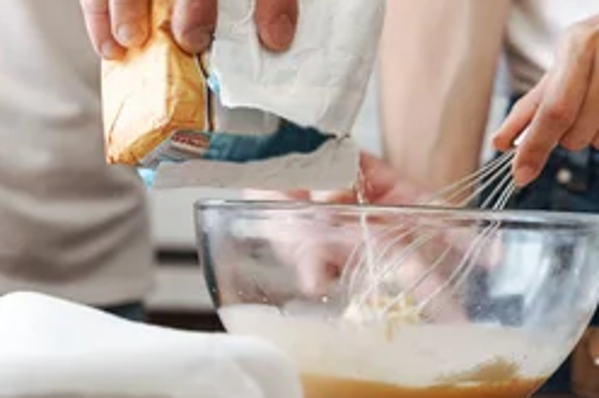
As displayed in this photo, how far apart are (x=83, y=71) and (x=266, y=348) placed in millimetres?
711

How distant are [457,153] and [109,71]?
0.52 metres

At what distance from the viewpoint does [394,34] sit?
141cm

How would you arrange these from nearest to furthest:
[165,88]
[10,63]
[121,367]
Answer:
[121,367] < [165,88] < [10,63]

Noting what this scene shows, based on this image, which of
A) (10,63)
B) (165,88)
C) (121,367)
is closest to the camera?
(121,367)

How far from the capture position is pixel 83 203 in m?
1.39

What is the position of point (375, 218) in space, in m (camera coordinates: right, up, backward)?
(0.04, -0.01, -0.92)

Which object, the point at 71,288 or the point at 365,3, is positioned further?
the point at 71,288

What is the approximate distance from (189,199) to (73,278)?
48.6 inches

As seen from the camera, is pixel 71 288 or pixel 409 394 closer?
pixel 409 394

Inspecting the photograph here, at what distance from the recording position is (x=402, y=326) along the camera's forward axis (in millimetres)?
923

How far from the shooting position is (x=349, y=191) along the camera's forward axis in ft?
3.81

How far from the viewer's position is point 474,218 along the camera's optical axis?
91 centimetres

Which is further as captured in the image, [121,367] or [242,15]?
[242,15]

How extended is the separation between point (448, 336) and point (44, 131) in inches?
20.0

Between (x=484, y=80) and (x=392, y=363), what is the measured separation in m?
0.51

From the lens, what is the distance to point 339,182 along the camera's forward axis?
95cm

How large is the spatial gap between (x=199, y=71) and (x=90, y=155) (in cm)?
52

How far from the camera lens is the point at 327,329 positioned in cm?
94

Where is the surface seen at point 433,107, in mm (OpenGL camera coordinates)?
(104, 71, -1373)

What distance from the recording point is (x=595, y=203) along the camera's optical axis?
1367 mm

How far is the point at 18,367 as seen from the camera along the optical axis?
2.09ft

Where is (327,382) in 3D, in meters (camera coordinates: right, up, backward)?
(0.01, -0.10, -0.93)
